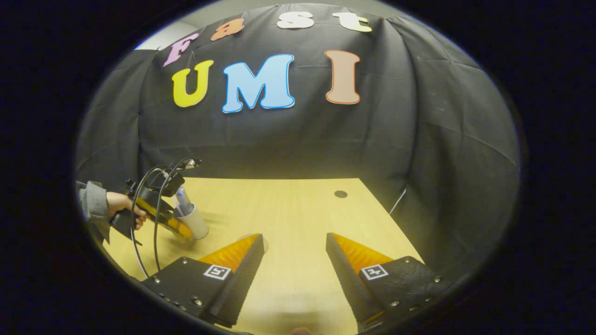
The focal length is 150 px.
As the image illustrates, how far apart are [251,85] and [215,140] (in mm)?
364

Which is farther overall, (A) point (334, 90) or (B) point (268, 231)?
(A) point (334, 90)

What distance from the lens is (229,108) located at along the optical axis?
2.045 feet

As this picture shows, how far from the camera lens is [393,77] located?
1.551 feet

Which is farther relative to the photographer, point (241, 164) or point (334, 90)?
point (241, 164)

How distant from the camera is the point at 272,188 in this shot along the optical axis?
628 millimetres

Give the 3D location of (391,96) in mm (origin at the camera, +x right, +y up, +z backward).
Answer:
(439, 404, -520)

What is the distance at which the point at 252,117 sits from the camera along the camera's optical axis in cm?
62.6

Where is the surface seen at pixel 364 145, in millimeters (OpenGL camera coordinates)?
(314, 140, -654)

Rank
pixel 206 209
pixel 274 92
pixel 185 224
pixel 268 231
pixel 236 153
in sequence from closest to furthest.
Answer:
pixel 185 224 < pixel 268 231 < pixel 206 209 < pixel 274 92 < pixel 236 153

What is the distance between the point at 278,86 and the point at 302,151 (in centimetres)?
35.5

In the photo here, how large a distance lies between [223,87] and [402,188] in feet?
3.691

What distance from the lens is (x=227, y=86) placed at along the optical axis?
57.5cm

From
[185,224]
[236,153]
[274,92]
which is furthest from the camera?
[236,153]

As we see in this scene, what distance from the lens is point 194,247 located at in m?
0.292

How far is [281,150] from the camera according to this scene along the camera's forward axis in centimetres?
67.8

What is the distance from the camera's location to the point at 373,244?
1.054ft

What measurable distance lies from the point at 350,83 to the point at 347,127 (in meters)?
0.235

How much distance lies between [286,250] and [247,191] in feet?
1.169

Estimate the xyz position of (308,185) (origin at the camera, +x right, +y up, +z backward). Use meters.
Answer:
(0.044, -0.071, -0.650)

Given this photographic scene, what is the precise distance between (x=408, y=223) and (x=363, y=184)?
0.379 metres

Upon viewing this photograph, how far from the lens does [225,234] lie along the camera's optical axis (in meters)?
0.362

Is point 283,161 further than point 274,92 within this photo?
Yes
